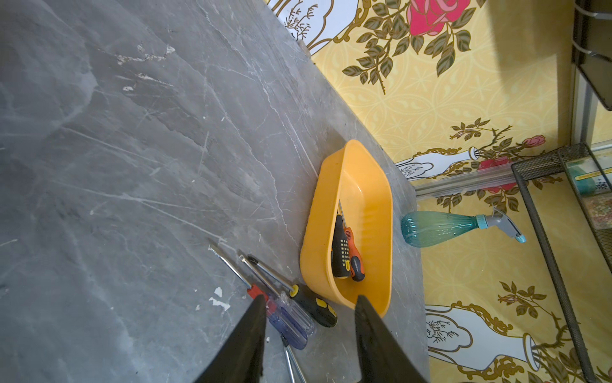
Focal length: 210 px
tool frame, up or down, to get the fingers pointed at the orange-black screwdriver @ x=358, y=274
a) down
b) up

a) down

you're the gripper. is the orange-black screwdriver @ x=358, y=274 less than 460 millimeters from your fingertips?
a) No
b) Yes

b) Yes

